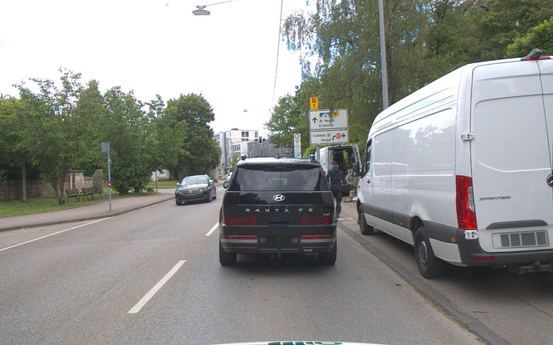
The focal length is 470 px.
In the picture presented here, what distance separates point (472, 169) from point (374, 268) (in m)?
2.83

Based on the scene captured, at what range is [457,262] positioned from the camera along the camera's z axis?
5.74 m

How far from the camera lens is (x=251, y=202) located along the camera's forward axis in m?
6.73

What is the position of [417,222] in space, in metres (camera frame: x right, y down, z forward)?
(2.05, 0.76, 6.97)

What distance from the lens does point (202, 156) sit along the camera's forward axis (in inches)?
2387

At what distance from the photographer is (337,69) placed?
2316cm

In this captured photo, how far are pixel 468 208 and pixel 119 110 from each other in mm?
29777

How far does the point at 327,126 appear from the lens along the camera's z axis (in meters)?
24.1

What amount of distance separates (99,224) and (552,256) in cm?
1410

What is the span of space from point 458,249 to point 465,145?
1179 mm

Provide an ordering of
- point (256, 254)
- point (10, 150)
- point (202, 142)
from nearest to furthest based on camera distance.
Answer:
point (256, 254), point (10, 150), point (202, 142)

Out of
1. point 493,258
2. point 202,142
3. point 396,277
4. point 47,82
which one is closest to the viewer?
point 493,258

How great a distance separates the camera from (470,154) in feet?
16.7

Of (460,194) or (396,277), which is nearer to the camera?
(460,194)

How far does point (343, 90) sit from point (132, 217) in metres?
11.6

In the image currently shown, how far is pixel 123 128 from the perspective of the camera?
32.8 metres

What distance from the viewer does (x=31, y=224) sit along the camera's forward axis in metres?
16.0

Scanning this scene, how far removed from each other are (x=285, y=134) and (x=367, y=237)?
174 feet

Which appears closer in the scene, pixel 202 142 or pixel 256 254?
pixel 256 254

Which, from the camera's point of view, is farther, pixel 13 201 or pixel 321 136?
pixel 13 201

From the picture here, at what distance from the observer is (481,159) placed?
5.07 metres

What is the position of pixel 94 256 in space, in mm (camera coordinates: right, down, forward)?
(-3545, 1572, 8838)

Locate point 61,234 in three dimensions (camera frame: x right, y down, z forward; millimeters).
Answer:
(-6295, 1776, 13309)
